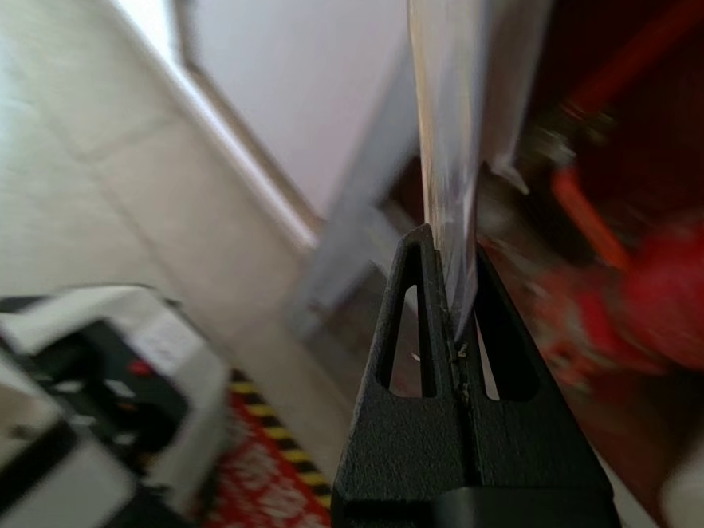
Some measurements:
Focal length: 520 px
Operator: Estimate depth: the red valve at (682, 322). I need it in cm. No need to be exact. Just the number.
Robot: 29
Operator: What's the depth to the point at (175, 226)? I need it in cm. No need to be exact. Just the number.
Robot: 136
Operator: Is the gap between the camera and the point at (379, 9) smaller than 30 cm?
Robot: nope
